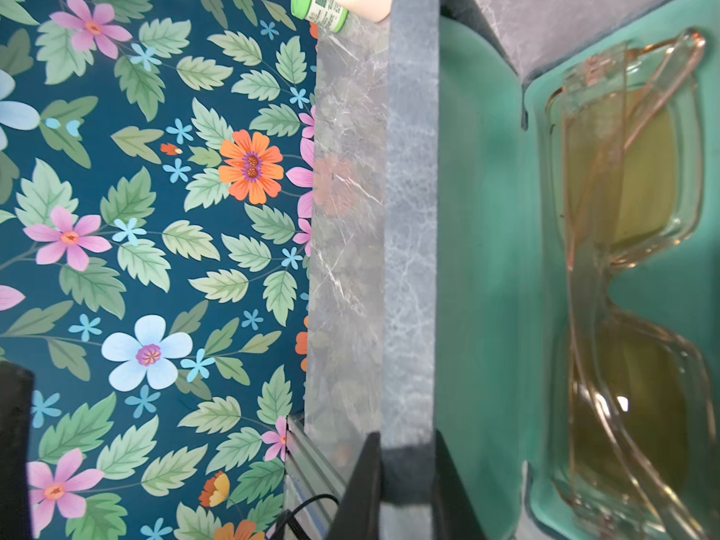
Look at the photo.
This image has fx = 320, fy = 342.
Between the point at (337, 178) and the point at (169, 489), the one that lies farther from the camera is the point at (169, 489).
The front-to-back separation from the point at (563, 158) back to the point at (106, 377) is 0.296 m.
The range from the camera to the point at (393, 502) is 0.072 m.
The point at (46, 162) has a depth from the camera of 0.416 m.
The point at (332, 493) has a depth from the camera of 0.321 m.
